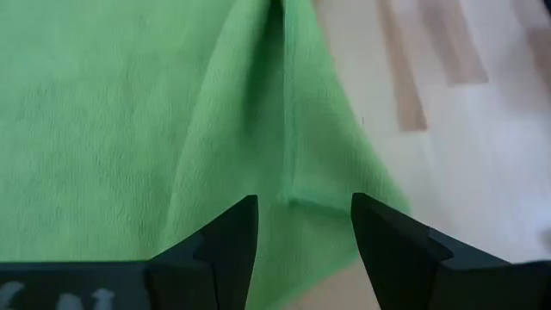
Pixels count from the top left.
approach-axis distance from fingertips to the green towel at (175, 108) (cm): 5.3
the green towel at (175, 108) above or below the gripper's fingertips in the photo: above
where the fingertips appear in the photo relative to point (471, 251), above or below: above
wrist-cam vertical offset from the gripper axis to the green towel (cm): up by 2.9
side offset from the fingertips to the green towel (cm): left by 6.6
